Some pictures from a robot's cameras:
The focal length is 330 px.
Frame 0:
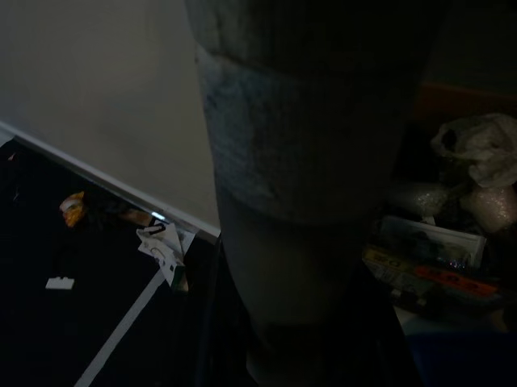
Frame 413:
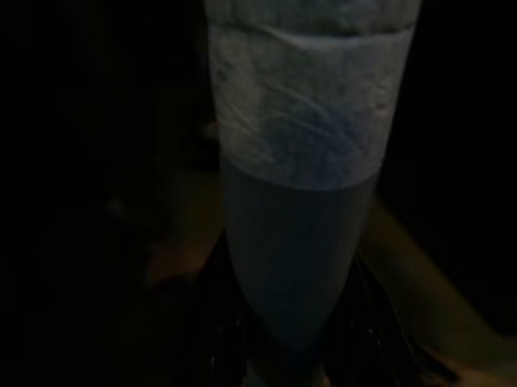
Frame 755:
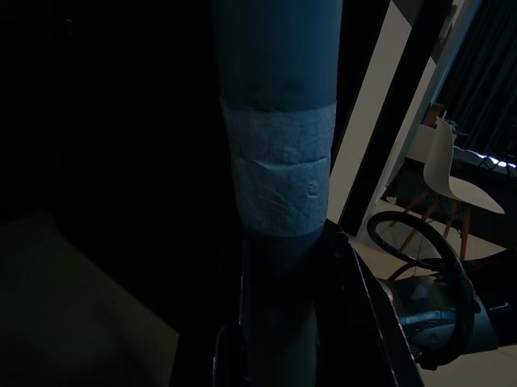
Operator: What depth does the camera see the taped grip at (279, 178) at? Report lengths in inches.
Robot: 3
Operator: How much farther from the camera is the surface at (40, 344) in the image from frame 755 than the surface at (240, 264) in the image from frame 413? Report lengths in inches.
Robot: 31
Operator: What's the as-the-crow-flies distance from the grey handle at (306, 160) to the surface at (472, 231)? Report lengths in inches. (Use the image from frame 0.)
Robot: 27
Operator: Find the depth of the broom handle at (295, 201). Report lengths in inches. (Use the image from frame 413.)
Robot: 2
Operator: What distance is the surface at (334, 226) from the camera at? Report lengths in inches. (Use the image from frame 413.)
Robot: 2
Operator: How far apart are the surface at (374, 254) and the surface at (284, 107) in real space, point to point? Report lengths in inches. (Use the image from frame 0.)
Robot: 24
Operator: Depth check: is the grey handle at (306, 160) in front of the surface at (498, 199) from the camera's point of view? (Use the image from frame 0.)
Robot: Yes
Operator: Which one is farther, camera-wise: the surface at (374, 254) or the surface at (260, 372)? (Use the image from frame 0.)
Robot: surface at (374, 254)
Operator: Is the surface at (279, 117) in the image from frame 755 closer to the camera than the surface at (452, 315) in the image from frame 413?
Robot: Yes
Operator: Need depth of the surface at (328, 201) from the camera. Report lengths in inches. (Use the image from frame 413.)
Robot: 2
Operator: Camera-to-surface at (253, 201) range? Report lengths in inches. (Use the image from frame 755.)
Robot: 3
